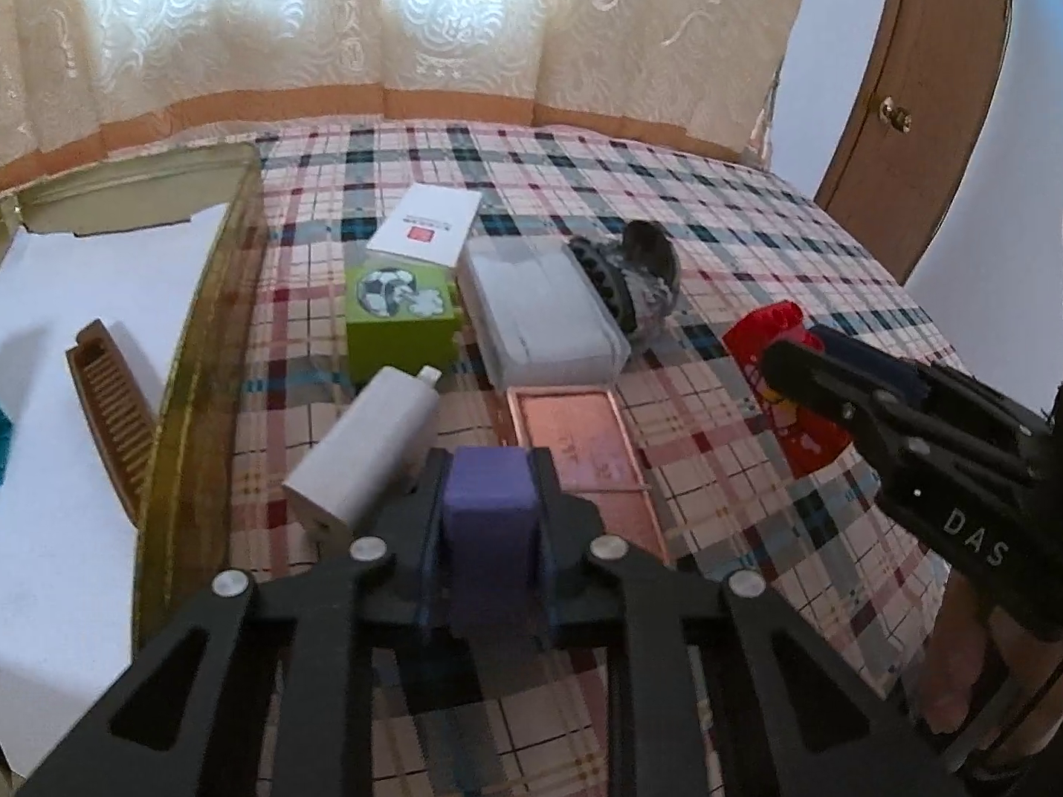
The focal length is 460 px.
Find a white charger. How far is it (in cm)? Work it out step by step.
Position in the image: (369, 446)
Edge pixels: (334, 424), (399, 480)
Size in pixels = sqrt((399 - 334)**2 + (480 - 424)**2) = 86 px
Physical size ~ 2.2 cm
Distance = focal length * physical size / size in pixels = 460 * 2.2 / 86 = 11.8 cm
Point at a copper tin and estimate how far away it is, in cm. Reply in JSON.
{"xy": [588, 446], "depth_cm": 14.4}
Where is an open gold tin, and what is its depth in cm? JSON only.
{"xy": [205, 316], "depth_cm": 11.8}
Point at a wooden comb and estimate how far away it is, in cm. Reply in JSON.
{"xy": [116, 412], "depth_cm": 11.6}
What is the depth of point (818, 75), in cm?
47.3
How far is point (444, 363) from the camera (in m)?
0.173
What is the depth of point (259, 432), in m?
0.145
